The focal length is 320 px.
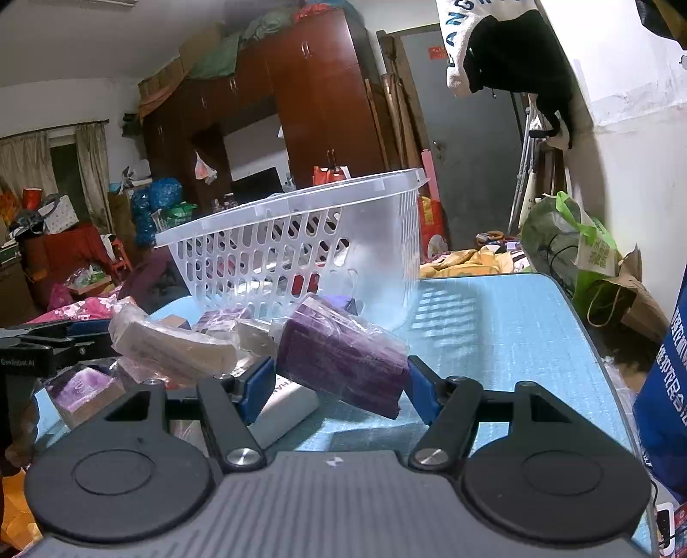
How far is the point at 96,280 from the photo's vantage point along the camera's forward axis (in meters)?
2.372

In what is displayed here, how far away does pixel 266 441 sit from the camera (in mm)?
170

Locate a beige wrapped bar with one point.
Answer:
(171,343)

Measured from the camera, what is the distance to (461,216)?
2422 millimetres

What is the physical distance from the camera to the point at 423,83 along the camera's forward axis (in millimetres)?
2120

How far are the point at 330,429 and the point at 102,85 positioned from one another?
15.779ft

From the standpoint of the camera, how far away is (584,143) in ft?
2.649

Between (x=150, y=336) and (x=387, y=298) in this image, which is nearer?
(x=150, y=336)

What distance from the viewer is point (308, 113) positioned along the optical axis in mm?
2281

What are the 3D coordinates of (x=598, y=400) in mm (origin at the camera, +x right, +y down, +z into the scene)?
(152, 67, 134)

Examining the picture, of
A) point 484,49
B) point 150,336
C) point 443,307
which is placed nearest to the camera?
point 150,336

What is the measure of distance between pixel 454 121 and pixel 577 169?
1.478 m

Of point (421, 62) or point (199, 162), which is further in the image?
point (199, 162)

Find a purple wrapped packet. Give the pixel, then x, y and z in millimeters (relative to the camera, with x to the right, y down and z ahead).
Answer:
[343,361], at (1, 29, 125)

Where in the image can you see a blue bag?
(666,395)

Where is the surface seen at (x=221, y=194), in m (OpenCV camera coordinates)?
(-1.302, -1.026, 3.255)

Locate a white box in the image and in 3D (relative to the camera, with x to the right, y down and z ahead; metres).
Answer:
(283,408), at (-0.034, 0.072, 0.178)

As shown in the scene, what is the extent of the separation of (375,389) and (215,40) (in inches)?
137.55

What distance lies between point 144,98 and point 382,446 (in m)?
4.263

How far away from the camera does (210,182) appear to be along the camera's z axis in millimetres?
3076

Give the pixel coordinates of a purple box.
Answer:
[85,386]

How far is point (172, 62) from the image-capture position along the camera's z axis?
2529mm
